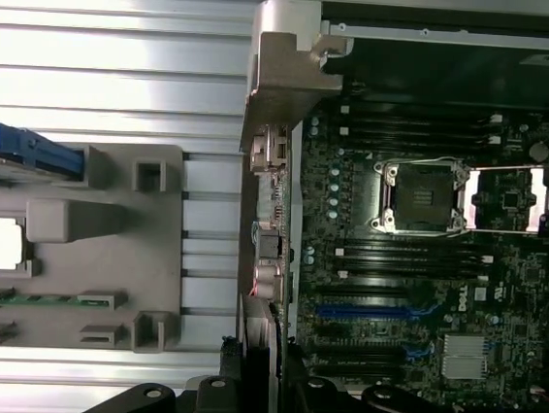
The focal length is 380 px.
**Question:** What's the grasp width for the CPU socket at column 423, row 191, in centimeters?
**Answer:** 8.1

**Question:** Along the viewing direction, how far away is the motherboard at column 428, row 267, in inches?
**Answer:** 15.0

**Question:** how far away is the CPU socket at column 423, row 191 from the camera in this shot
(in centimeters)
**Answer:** 37.7

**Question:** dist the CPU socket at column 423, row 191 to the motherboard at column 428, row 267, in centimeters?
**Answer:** 7.6

